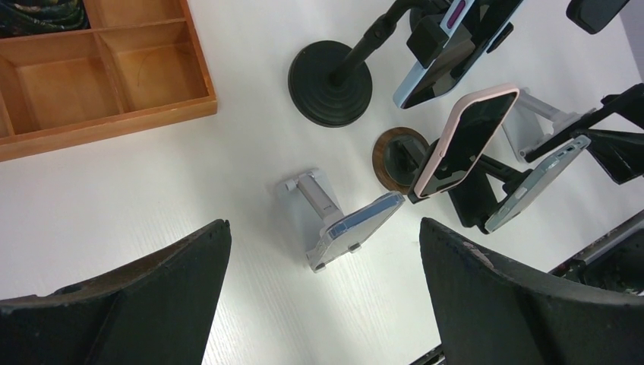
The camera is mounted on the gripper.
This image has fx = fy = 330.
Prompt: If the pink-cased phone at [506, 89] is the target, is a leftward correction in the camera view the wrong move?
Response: yes

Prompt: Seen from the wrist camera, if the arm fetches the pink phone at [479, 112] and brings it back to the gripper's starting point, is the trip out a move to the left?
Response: no

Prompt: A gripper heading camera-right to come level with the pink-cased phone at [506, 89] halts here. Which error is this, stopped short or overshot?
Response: stopped short

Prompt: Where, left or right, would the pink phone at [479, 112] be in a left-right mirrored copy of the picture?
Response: left

